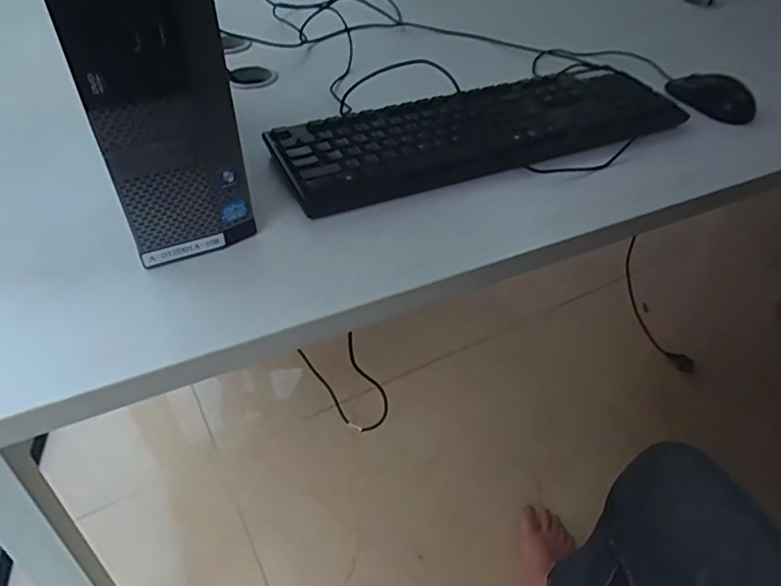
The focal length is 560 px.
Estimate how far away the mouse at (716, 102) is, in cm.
63.1
